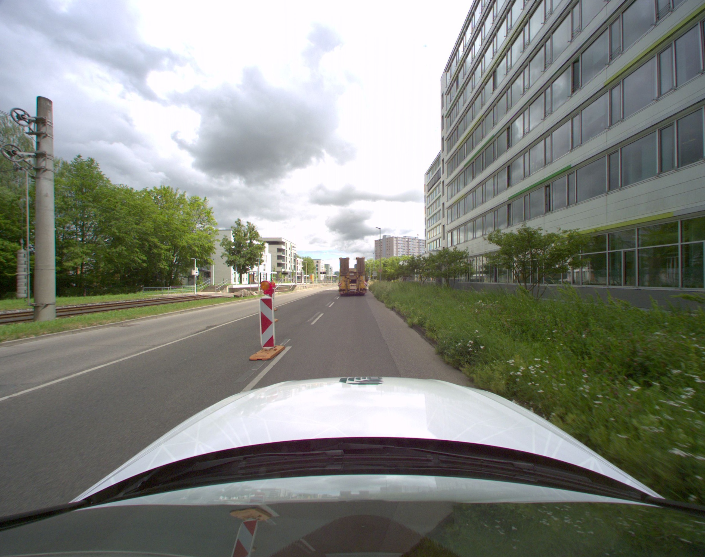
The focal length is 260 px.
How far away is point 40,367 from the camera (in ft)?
16.4

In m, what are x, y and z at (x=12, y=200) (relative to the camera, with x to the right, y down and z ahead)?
(-33.36, -7.30, 25.55)

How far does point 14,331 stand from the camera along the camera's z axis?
733 centimetres

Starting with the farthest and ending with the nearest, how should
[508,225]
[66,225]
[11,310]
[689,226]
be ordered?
[66,225]
[508,225]
[11,310]
[689,226]

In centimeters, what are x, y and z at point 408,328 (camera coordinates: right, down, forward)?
(154, 154, 800)

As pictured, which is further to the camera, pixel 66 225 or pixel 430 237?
pixel 430 237

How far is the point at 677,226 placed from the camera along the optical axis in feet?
35.1

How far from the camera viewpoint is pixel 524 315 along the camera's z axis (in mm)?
5181

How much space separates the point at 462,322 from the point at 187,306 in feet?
48.0

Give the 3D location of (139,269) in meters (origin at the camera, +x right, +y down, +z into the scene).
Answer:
(-29.24, -0.97, 35.46)

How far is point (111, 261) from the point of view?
34151 mm

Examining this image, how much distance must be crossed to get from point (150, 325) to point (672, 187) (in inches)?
839

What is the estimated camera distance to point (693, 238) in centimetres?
1068

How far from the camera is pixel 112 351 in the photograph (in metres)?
6.05

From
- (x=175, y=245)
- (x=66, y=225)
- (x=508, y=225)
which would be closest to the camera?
(x=508, y=225)

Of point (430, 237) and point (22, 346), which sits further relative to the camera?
point (430, 237)

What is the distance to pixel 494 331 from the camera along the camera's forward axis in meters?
4.67

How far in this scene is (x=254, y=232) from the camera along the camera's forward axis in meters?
53.9

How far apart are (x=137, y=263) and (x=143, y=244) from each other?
5509 millimetres

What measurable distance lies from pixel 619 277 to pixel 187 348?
26378mm

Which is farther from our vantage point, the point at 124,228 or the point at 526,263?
the point at 124,228

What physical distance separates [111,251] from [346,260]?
27102 mm

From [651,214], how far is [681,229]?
126 centimetres
